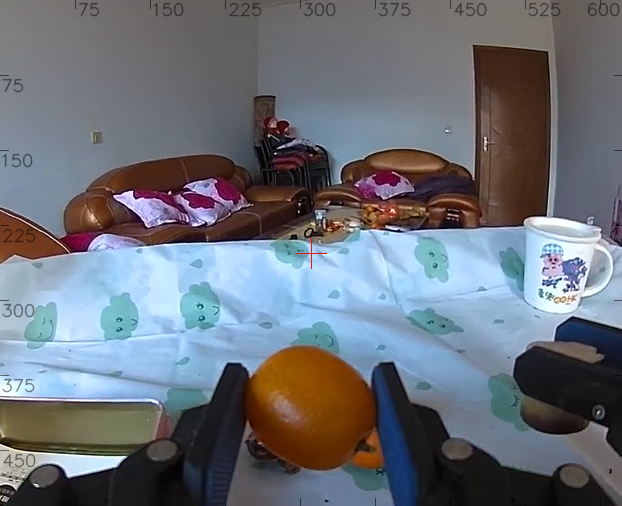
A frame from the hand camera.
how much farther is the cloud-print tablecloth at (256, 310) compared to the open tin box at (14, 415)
It's 229mm deeper.
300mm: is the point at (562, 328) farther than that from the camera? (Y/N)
N
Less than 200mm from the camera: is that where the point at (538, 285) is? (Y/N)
N
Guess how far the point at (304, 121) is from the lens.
Looks like 4631mm.
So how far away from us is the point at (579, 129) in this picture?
3072mm or so.
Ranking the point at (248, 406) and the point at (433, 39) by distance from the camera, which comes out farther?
The point at (433, 39) is the more distant one.
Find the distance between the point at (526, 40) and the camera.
The point at (526, 40) sits about 3565mm away.
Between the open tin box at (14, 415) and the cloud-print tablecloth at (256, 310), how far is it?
roughly 271mm
